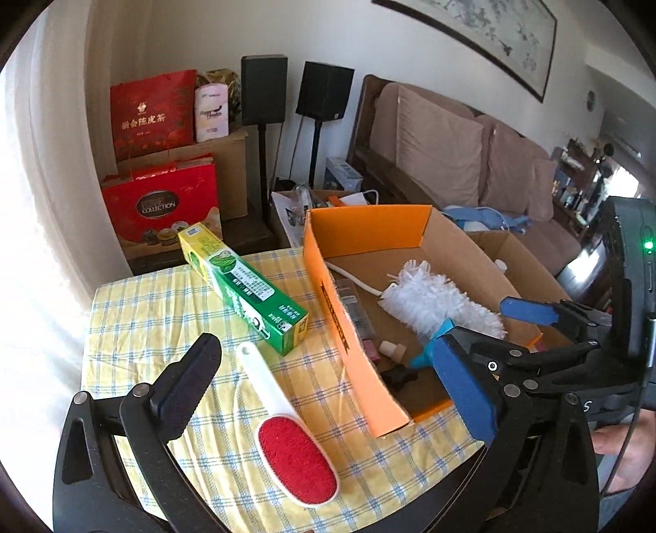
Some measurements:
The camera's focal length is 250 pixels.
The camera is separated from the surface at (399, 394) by 0.265 m.
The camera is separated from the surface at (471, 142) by 0.966 m.
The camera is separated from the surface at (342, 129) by 1.052 m.
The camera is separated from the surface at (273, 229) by 0.797 m.
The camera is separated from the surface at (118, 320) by 0.270 m.
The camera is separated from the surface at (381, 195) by 0.865 m.
